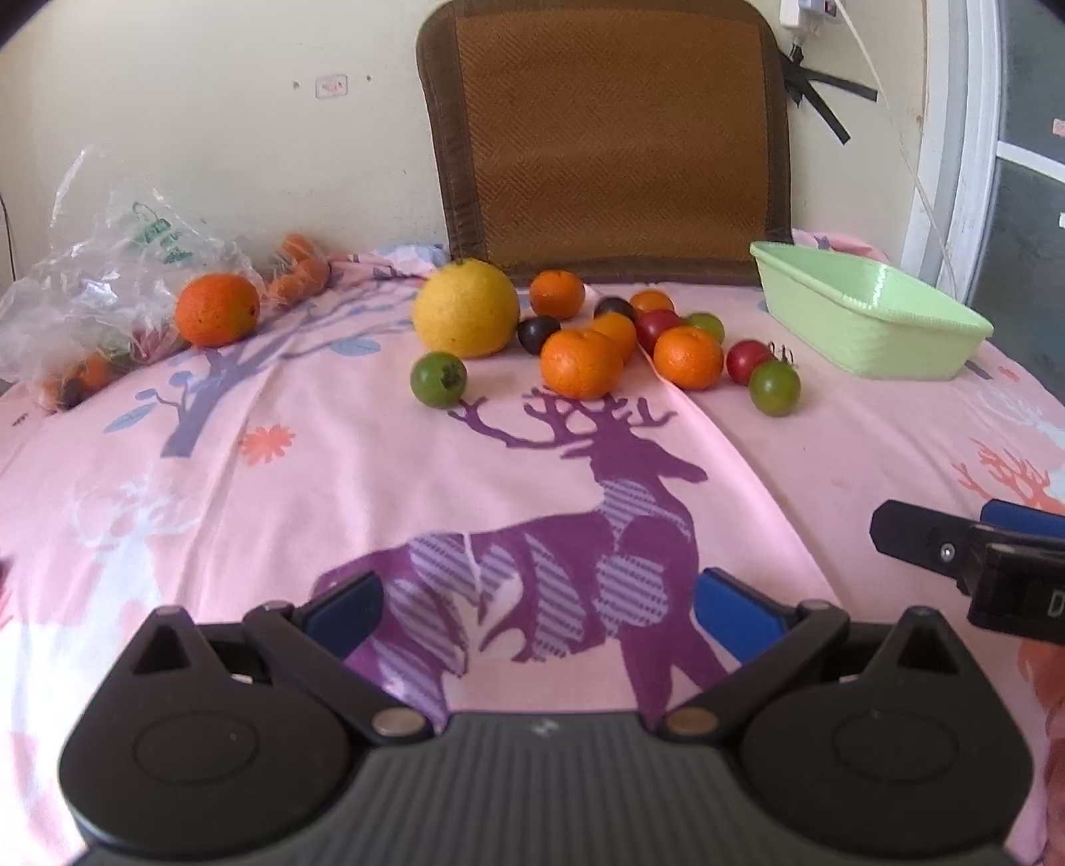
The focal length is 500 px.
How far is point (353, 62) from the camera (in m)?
0.343
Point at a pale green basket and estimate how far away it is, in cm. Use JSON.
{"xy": [874, 320], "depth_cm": 24.2}
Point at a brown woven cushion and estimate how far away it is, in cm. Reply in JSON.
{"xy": [608, 139], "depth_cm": 42.0}
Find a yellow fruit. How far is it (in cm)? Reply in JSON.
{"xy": [467, 311], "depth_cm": 26.6}
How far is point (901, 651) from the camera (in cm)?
6.8
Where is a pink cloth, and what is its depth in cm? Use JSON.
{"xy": [538, 536], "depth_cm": 17.7}
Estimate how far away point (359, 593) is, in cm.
12.3
